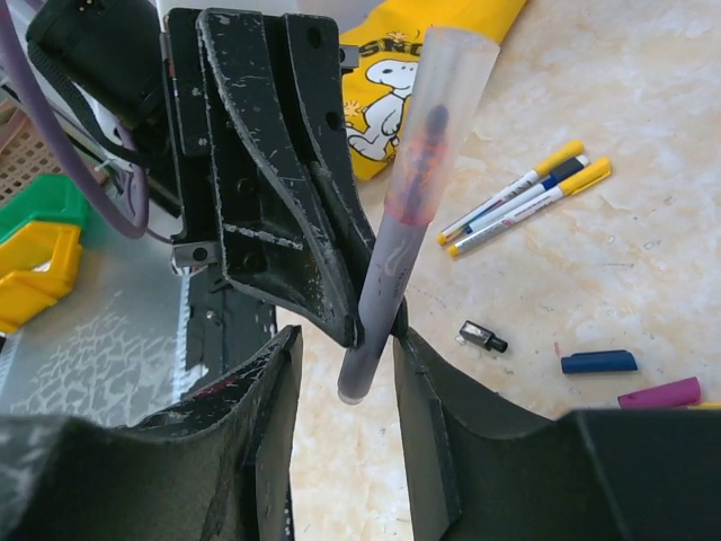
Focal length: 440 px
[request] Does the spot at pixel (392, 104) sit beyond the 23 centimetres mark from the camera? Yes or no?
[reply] Yes
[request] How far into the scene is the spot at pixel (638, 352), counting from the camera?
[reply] 27.2 centimetres
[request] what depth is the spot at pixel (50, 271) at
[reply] 64.9 centimetres
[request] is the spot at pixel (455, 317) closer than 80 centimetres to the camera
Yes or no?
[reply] Yes
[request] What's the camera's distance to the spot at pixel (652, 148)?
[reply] 33.6 centimetres
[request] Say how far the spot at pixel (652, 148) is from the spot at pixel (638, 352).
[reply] 16.7 centimetres
